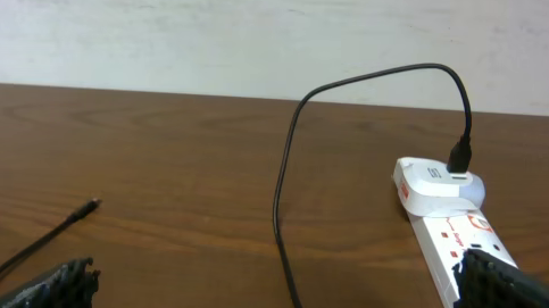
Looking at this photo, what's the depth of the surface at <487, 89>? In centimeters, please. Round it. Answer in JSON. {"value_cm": 59}
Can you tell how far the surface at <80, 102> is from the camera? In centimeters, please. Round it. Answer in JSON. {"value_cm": 57}
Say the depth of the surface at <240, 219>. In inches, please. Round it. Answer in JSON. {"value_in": 14}
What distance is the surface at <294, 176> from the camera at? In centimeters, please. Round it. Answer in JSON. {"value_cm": 42}
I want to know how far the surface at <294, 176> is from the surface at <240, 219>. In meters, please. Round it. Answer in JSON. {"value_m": 0.10}
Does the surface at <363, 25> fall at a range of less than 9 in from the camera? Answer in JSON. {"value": false}
